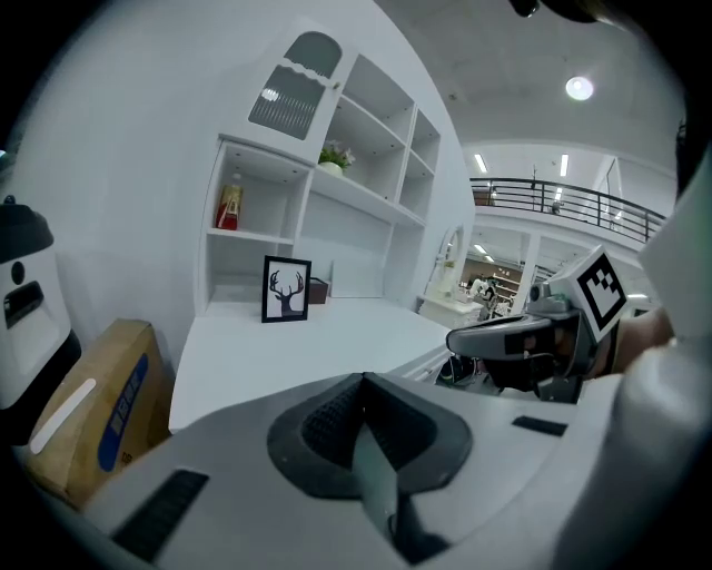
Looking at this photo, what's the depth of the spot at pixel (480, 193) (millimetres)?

3518 mm

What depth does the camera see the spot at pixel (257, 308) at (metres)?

0.538 m

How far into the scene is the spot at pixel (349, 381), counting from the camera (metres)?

0.093 m

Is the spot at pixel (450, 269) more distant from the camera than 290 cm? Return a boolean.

false

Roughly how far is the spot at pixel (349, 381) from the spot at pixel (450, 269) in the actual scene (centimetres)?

180.6 cm

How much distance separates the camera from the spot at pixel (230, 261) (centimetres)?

59.2 cm

